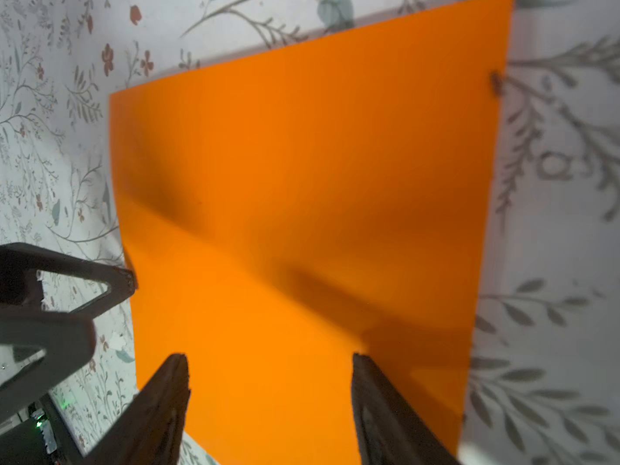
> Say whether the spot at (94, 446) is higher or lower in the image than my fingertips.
lower
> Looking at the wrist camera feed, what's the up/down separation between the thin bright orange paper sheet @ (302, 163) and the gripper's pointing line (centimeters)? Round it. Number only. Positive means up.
+5
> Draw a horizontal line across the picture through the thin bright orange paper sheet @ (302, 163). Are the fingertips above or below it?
below
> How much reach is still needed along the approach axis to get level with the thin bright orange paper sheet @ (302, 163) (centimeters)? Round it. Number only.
4
